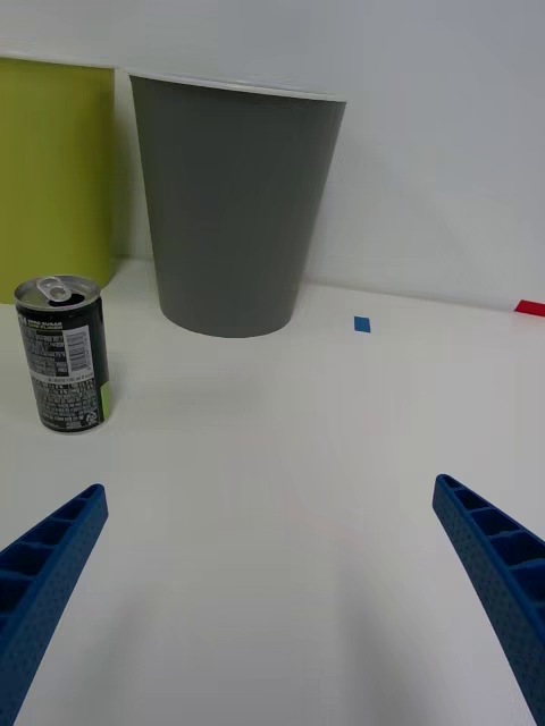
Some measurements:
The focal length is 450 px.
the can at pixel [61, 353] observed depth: 11 inches
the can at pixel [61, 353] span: 4 inches
